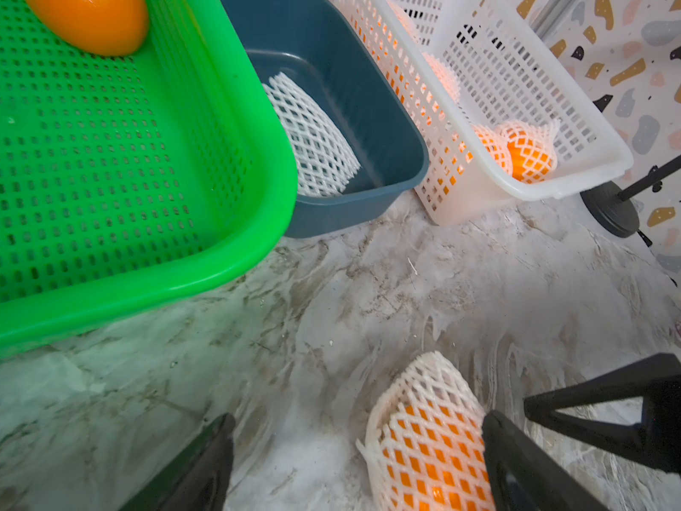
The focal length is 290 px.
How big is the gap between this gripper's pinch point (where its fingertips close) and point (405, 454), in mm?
80

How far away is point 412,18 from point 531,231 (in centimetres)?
32.2

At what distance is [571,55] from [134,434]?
0.831 m

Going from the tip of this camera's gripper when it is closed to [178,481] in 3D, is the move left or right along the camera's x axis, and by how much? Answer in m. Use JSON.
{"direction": "left", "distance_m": 0.043}

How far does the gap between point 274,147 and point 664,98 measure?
0.673 metres

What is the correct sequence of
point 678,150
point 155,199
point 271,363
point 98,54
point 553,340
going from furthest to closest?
point 678,150, point 553,340, point 98,54, point 155,199, point 271,363

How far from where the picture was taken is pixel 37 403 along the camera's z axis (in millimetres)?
154

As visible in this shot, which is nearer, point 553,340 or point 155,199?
point 155,199

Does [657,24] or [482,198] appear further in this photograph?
[657,24]

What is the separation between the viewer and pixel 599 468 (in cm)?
23.8

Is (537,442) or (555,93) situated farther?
(555,93)

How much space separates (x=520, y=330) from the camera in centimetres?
28.0

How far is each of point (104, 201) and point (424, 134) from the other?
0.813 ft

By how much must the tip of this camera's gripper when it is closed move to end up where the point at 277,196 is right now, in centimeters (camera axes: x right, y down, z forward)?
(-3.6, -8.0, 4.7)

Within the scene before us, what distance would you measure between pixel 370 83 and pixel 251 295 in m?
0.218

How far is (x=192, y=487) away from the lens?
0.071m

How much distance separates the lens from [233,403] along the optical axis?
0.179 metres

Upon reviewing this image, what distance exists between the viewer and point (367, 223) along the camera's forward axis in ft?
0.904

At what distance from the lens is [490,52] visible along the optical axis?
394mm

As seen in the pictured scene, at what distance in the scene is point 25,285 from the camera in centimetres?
17.2

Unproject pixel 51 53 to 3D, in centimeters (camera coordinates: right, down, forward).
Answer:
(-22.3, -14.7, 24.1)

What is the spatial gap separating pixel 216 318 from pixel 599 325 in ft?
1.365

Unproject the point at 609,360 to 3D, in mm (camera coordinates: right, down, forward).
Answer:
(306, 112, 303)

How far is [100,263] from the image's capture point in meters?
0.189

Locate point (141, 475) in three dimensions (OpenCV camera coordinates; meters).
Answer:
(-0.104, 0.109, 0.153)

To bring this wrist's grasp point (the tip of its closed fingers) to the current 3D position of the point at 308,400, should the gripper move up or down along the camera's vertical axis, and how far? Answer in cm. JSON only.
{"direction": "down", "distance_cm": 3.9}

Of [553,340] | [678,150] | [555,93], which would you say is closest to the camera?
[553,340]
